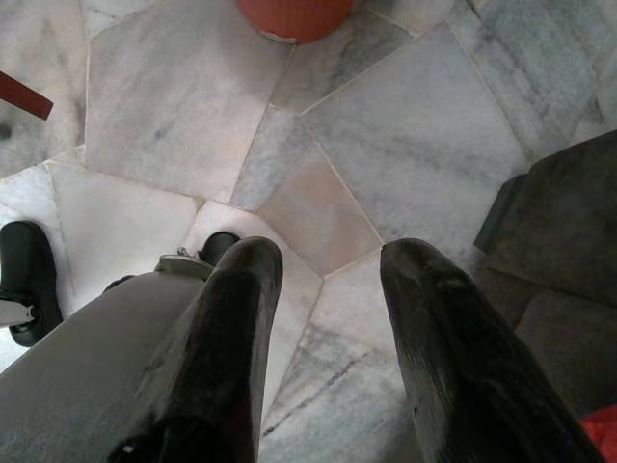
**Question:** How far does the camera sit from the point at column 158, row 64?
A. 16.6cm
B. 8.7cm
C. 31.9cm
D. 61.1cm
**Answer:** D

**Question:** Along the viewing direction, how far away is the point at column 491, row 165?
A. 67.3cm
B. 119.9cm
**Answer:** A

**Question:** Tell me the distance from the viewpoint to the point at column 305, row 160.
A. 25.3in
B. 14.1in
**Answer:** A

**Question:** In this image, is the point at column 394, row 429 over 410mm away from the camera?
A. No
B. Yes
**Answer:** B

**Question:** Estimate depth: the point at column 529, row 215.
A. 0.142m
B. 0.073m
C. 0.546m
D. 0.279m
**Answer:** C

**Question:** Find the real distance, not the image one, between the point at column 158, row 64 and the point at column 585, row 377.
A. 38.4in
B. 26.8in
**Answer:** B

